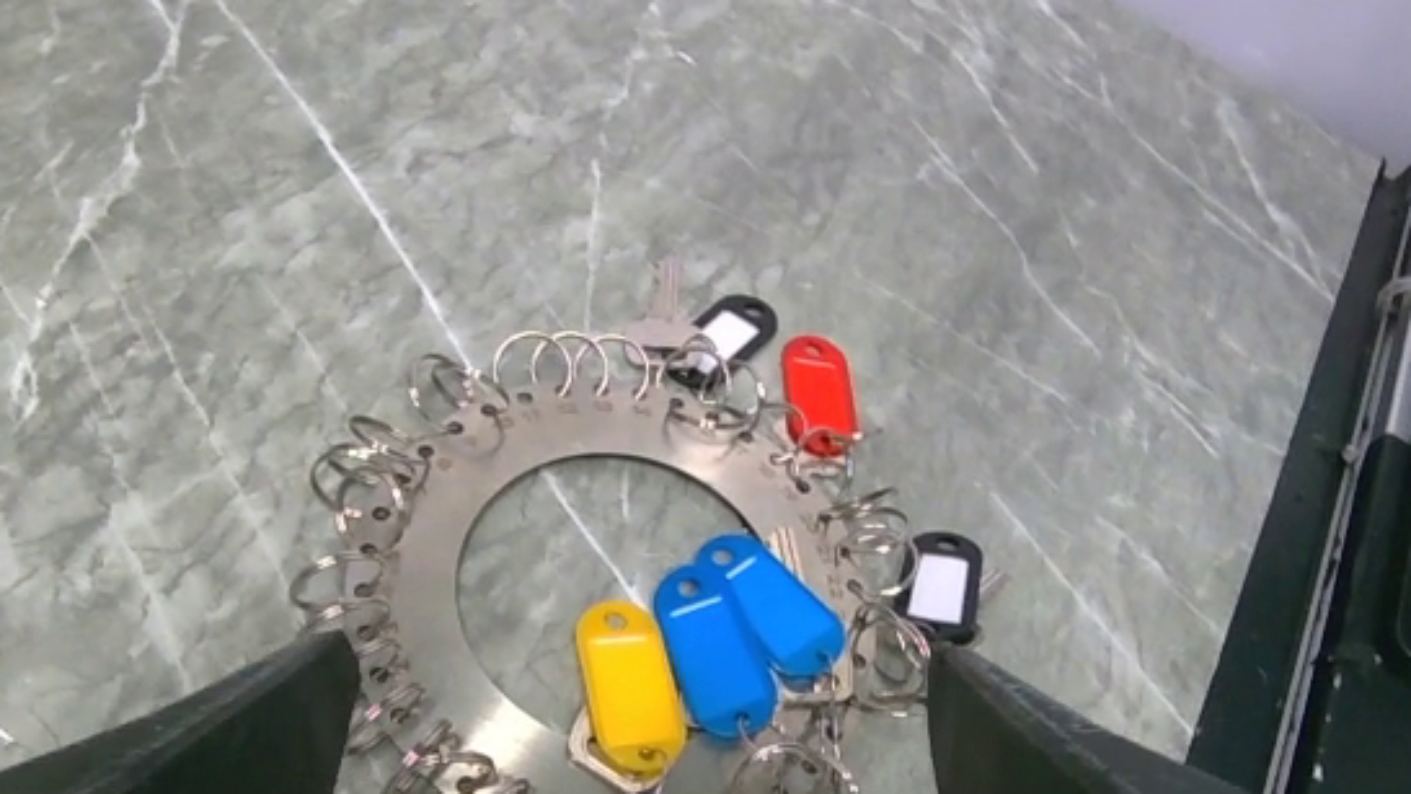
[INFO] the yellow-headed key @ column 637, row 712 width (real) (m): 0.02
